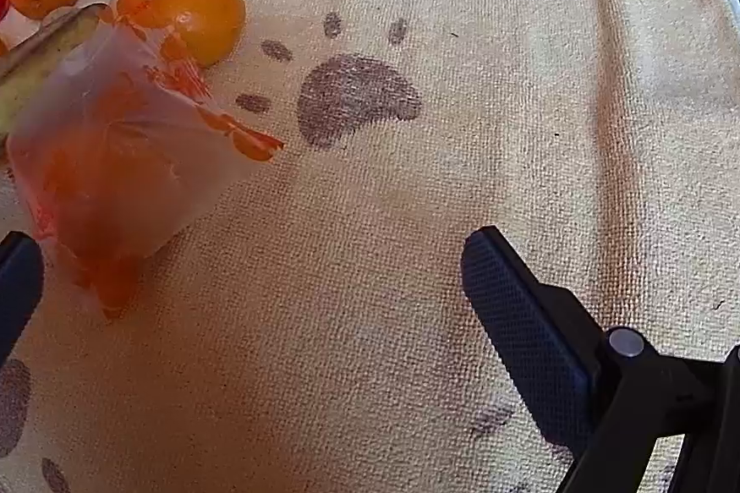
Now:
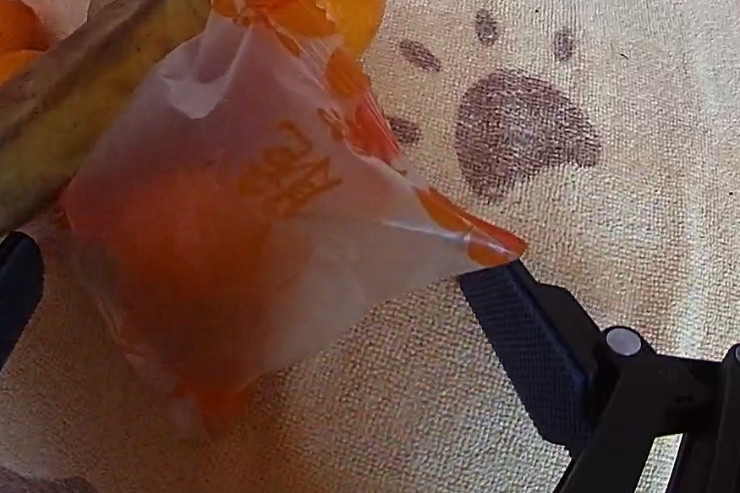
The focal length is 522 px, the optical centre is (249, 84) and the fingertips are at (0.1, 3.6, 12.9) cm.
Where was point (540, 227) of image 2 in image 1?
[362, 165]
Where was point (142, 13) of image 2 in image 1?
[62, 27]
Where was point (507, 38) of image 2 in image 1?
[349, 31]
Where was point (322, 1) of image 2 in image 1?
[186, 12]
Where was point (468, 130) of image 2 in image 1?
[308, 100]
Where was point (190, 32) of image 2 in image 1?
[92, 38]
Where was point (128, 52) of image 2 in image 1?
[51, 52]
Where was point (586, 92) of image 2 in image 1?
[413, 65]
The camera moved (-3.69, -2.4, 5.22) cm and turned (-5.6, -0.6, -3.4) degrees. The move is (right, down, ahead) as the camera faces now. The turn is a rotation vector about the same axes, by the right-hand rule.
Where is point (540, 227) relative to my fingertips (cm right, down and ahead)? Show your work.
Same point in image 1: (362, 165)
Lens distortion: too large to triangulate
Depth ≈ 11.4 cm
Right of the camera ≈ 7.4 cm
Down from the camera ≈ 3.6 cm
From the fingertips = (right, down, depth) - fingertips = (7.4, 3.6, 11.4) - (0.1, 3.6, 12.9) = (7.3, 0.0, -1.5) cm
Is that point where the fingertips would close? no
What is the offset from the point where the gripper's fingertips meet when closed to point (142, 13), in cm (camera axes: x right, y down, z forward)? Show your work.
Same point in image 1: (62, 27)
Lens distortion: too large to triangulate
Depth ≈ 11.9 cm
Right of the camera = (x - centre x) × depth / focal length = (142 - 249) × 11.9 / 522 = -2.4 cm
Down from the camera = (y - centre y) × depth / focal length = (13 - 84) × 11.9 / 522 = -1.6 cm
From the fingertips = (right, down, depth) - fingertips = (-2.4, -1.6, 11.9) - (0.1, 3.6, 12.9) = (-2.5, -5.2, -1.0) cm
Is that point where the fingertips would close? no
